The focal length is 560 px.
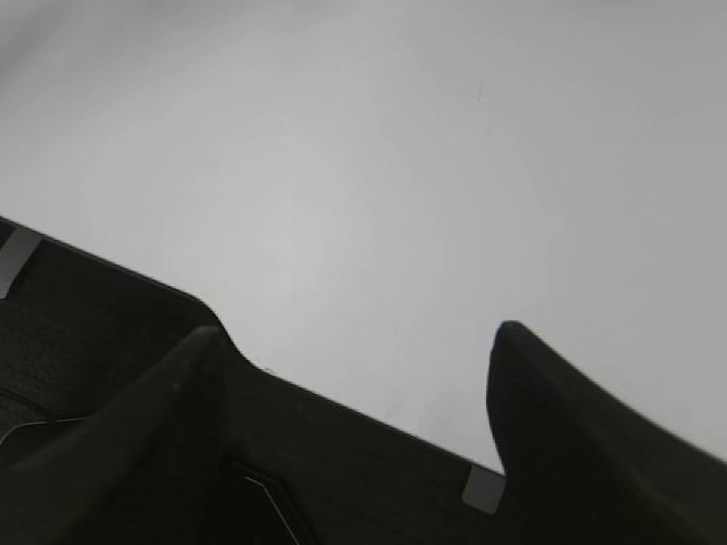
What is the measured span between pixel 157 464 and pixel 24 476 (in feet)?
0.061

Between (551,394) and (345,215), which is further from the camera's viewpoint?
(345,215)

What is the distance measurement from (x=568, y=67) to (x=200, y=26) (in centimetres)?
26.2

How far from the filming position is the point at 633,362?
1.012 feet

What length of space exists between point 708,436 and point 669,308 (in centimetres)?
7.0

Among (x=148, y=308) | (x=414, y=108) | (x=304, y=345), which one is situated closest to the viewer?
(x=304, y=345)

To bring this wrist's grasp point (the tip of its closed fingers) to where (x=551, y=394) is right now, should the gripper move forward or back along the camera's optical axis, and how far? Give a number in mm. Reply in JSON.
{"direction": "back", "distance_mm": 32}

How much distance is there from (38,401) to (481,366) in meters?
0.937

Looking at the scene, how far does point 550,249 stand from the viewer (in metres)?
0.335

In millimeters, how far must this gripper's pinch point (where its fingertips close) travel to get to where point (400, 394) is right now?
190

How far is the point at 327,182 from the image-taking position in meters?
0.354

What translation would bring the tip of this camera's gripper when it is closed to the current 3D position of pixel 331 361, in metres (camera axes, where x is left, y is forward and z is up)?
(0.018, 0.189, -0.036)

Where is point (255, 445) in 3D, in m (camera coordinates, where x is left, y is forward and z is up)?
(0.194, 0.979, -0.339)

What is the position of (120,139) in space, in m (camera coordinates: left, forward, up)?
(0.161, 0.367, 0.074)

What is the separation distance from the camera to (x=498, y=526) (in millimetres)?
927

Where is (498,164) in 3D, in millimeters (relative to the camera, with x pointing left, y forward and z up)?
(-85, 358, 56)

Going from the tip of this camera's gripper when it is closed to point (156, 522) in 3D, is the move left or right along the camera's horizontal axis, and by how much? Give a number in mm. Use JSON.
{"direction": "left", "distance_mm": 30}

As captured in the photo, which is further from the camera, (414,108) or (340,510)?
(340,510)

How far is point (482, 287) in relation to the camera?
32.5 cm

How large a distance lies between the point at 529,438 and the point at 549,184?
0.278 metres

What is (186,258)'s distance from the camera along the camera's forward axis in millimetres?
335

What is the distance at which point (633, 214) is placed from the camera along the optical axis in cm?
34.3

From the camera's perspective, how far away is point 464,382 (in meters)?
0.305

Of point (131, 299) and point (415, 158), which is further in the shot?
point (131, 299)

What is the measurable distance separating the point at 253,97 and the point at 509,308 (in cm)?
21.8

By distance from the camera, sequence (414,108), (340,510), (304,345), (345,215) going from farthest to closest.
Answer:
(340,510)
(414,108)
(345,215)
(304,345)

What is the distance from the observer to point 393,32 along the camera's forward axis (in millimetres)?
401
